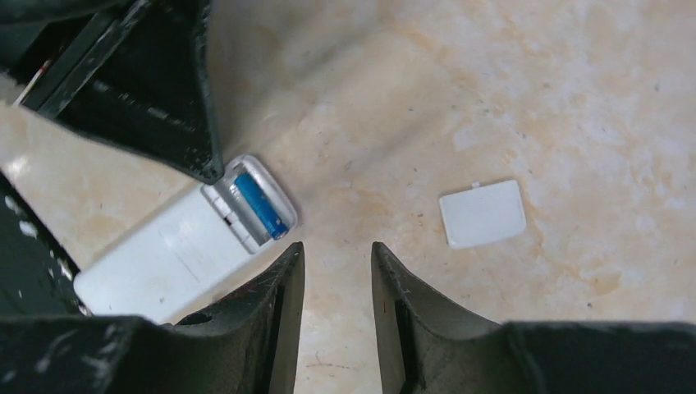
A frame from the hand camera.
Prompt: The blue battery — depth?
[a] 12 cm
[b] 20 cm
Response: b

